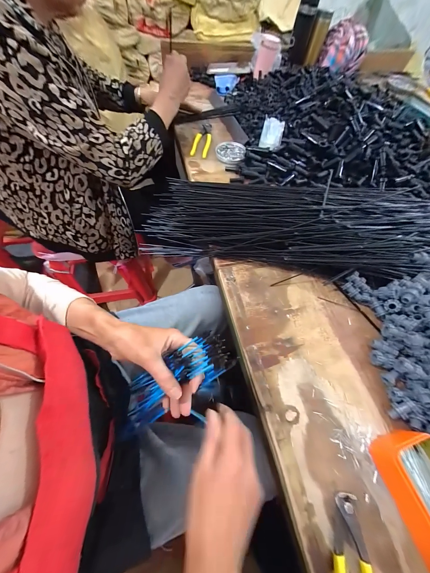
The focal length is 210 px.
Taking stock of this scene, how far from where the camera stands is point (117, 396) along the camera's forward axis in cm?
43.4

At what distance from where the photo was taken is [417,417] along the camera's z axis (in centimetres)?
32.1

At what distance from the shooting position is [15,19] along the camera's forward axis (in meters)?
0.34

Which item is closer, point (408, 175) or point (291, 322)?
point (291, 322)

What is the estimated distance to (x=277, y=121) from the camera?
648 millimetres

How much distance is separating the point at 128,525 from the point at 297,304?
451 mm

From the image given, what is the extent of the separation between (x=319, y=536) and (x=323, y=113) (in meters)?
0.90

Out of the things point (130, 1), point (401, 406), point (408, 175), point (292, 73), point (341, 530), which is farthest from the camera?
point (130, 1)

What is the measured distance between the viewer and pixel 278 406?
0.33 metres

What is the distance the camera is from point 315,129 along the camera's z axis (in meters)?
0.60

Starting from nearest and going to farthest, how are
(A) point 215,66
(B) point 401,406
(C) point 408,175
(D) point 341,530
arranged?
(D) point 341,530
(B) point 401,406
(C) point 408,175
(A) point 215,66

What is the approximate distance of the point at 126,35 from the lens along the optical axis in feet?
4.54

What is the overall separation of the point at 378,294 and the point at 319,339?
0.15m

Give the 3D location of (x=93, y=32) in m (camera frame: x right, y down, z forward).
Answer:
(-0.738, -1.542, 1.290)

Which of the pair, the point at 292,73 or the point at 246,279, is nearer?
the point at 246,279

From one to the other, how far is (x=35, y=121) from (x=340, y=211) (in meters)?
0.63

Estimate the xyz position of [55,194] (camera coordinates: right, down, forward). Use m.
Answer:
(-0.417, -0.241, 0.555)

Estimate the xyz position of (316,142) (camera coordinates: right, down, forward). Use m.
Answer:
(0.275, -0.390, 0.575)

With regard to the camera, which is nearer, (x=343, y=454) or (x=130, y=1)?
(x=343, y=454)

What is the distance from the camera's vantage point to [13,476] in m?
0.18

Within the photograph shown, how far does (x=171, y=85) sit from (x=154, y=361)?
2.127ft

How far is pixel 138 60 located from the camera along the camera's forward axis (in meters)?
1.48
